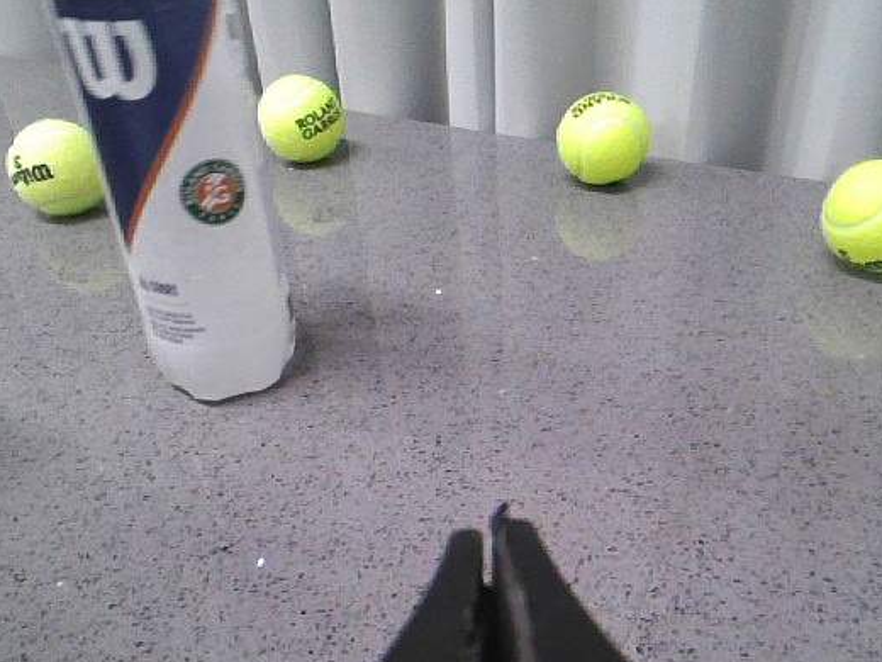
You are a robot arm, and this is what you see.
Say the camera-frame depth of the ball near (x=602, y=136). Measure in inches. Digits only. 23.6
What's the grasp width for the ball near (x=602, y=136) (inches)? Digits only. 2.7
